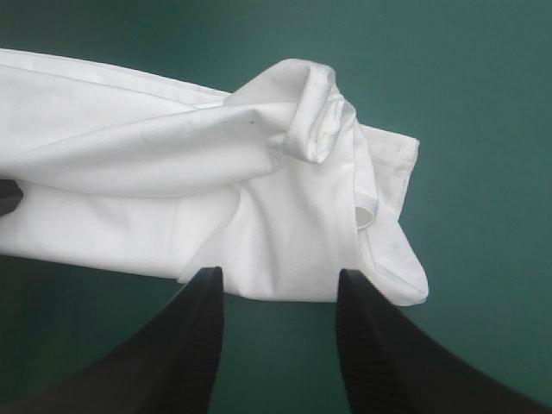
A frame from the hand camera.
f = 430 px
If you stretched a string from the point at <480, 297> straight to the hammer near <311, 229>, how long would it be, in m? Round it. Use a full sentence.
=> I don't see a hammer.
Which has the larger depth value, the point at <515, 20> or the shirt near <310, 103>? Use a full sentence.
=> Of the pair the point at <515, 20> and the shirt near <310, 103>, the one farther out is the point at <515, 20>.
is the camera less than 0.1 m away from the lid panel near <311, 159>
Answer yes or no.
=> I'd need a view that shows the lid panel, and this one doesn't.
